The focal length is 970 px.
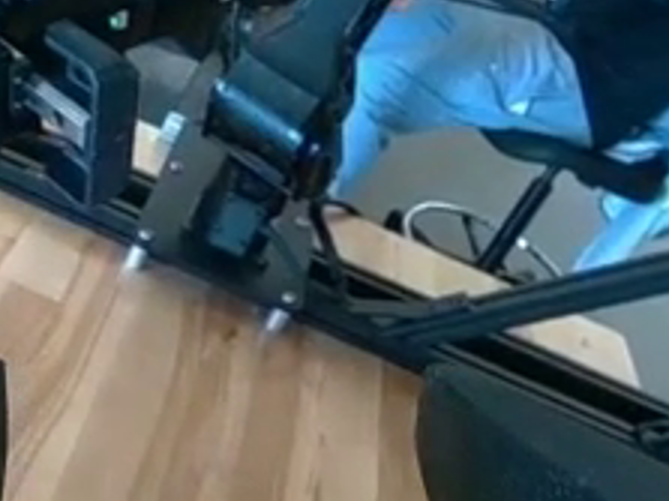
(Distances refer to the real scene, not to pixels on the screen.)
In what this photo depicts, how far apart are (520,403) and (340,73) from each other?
523 mm

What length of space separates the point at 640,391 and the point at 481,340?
140 millimetres

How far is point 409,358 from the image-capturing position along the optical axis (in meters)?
0.70

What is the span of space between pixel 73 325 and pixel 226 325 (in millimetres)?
112

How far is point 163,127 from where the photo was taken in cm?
79.8

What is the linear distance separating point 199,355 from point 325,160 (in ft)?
0.49

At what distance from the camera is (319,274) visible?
71.7cm

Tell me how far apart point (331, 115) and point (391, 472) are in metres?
0.22

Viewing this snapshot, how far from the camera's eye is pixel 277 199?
65.9 cm

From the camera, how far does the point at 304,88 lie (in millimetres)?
607

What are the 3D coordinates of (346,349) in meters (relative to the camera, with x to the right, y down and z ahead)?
(0.006, 0.069, 0.692)

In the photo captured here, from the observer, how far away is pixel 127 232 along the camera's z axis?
0.67 meters

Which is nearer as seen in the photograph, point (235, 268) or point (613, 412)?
point (235, 268)

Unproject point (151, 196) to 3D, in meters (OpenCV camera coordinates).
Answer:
(-0.132, -0.039, 0.690)

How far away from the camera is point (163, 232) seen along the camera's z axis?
66.1 cm

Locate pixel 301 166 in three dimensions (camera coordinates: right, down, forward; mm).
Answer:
(-23, -54, 636)

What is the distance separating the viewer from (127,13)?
35.9cm

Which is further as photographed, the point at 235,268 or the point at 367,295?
the point at 367,295

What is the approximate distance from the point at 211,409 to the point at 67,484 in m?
0.12

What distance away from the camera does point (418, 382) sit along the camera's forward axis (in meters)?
0.70
